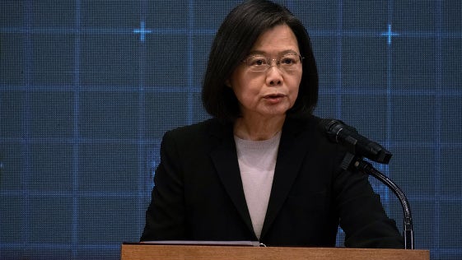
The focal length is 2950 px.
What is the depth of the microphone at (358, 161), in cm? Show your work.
Edges: (322, 121), (413, 237)
Real span across the view ≈ 28.2 cm
Span in pixels = √((413 - 322)² + (237 - 121)²) = 147 px
Distance from the camera = focal length · real span / span in pixels = 2950 · 28.2 / 147 = 565.9 cm
